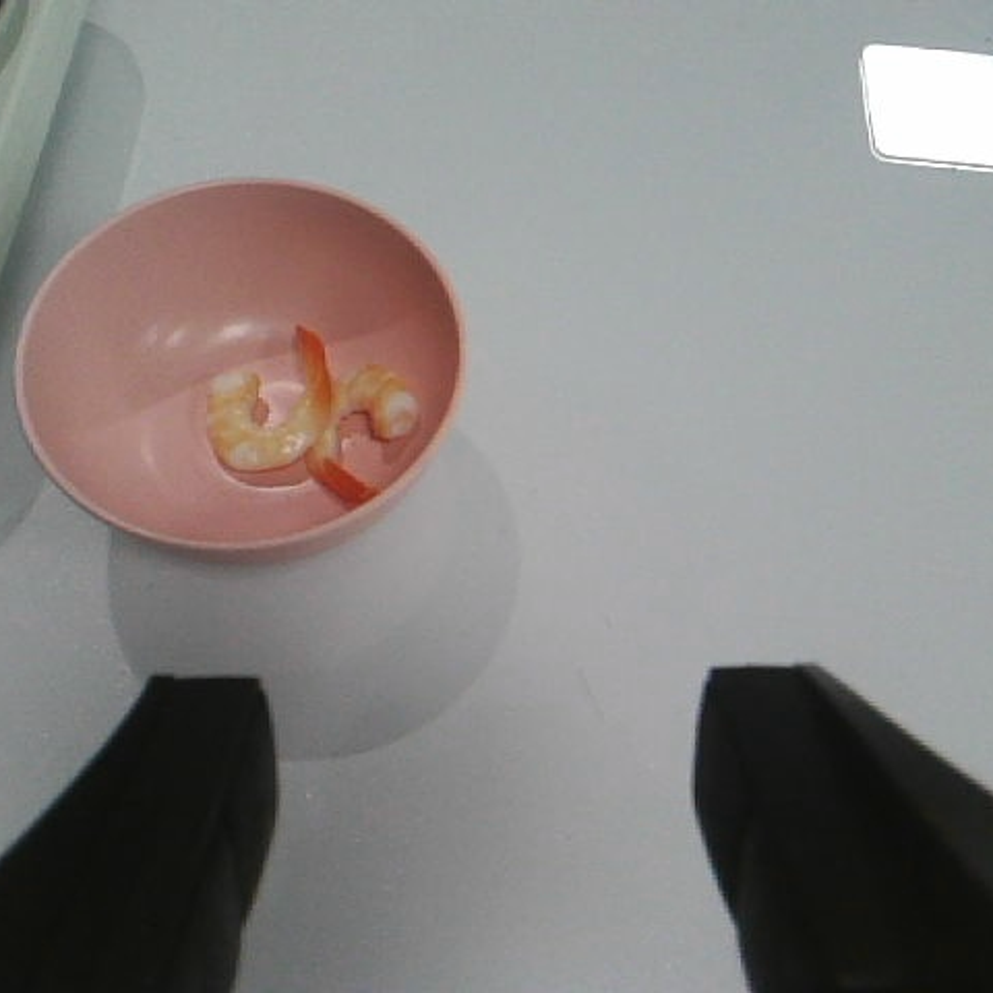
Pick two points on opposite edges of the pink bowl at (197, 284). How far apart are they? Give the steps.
True size ≈ 13.1 cm
Edges: (17, 369), (462, 369)
Size in the image = 462 - 17 = 445 px
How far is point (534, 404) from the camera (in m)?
0.377
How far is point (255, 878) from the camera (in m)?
0.102
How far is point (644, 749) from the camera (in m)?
0.322
